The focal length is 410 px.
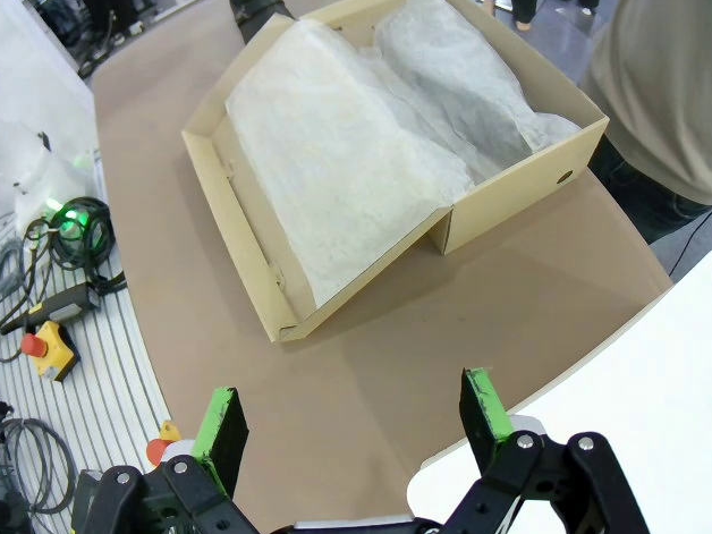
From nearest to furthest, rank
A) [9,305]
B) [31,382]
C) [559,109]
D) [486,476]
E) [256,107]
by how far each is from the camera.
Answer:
1. [486,476]
2. [559,109]
3. [256,107]
4. [31,382]
5. [9,305]

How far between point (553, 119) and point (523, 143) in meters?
0.052

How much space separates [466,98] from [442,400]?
33.3 cm

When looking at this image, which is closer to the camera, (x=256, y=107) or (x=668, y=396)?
(x=668, y=396)

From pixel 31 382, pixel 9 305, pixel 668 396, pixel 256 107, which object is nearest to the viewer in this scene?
pixel 668 396

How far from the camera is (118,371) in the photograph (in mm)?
588

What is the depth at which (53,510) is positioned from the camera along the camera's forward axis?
495 mm

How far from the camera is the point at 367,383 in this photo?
40.7cm

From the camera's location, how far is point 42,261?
2.143ft

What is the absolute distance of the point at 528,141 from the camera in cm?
39.7

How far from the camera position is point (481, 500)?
0.244ft

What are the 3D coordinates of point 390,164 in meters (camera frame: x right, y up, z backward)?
(0.032, 0.095, -0.373)

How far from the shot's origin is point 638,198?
0.606m

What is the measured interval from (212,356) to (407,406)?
22.3 cm

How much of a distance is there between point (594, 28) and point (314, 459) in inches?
102.12

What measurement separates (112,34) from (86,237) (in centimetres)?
254.1

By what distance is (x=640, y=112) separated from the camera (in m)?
0.482

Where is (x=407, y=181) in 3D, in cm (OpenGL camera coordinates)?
(4.6, 7.7, -36.2)

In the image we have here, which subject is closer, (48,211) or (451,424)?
(451,424)

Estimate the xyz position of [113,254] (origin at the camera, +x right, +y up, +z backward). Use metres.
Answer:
(-0.453, 0.025, -0.676)

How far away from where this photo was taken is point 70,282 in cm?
64.8

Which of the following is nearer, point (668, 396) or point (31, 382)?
point (668, 396)

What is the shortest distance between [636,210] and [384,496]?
657 millimetres
